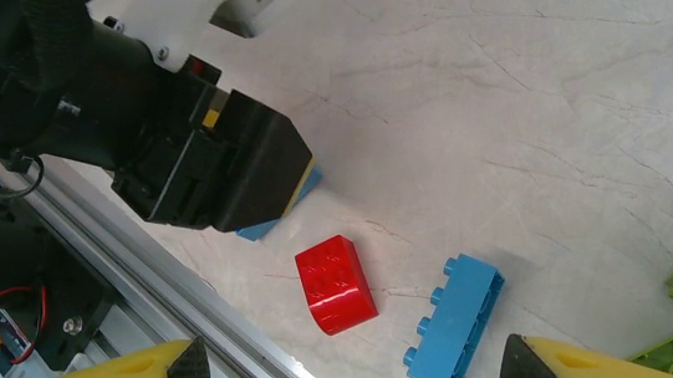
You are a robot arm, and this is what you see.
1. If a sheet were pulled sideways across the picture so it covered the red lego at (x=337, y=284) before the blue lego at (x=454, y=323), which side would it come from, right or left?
left
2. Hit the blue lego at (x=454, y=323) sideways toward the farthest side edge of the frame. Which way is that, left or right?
left
